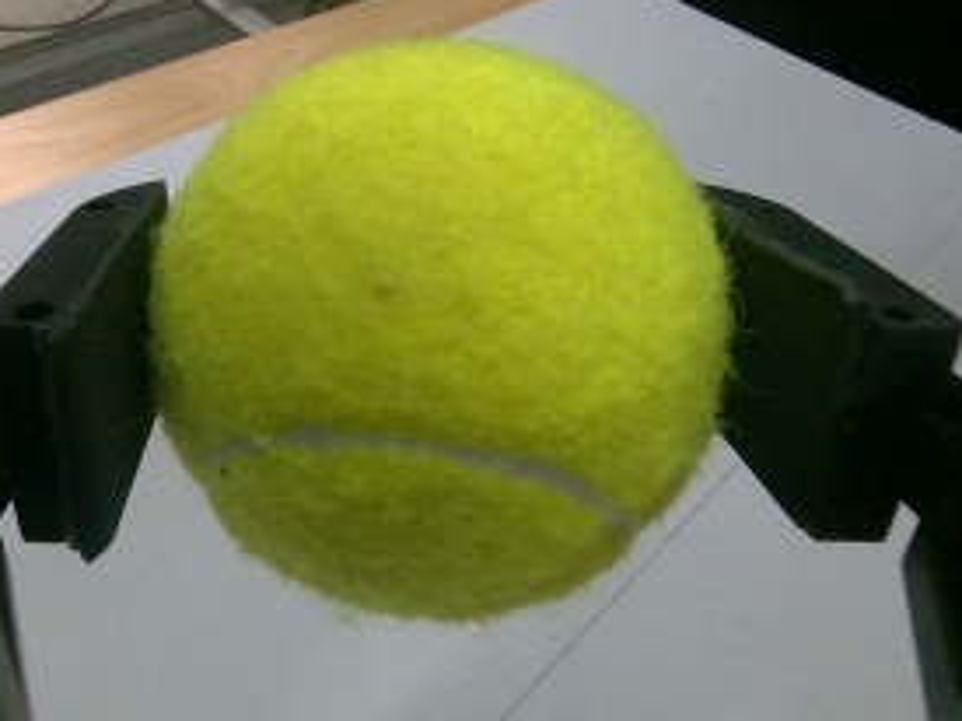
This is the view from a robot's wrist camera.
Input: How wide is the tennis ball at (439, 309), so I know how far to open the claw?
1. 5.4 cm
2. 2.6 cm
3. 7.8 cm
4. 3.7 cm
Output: 1. 5.4 cm
